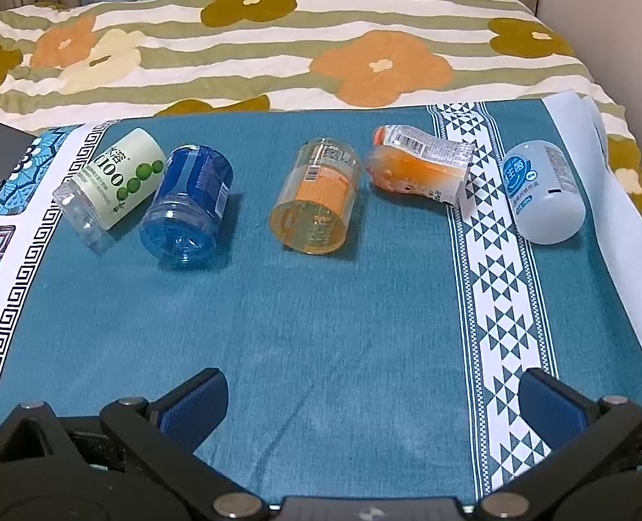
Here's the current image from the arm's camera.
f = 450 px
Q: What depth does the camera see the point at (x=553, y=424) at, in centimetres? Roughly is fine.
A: 10 centimetres.
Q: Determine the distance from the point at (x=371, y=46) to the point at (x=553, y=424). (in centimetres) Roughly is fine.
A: 95 centimetres.
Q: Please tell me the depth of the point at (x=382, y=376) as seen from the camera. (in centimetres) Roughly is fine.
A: 31 centimetres.
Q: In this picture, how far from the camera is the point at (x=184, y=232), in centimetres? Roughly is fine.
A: 34 centimetres.
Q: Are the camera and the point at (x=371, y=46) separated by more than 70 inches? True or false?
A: False.
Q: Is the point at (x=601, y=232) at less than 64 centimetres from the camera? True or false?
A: True.
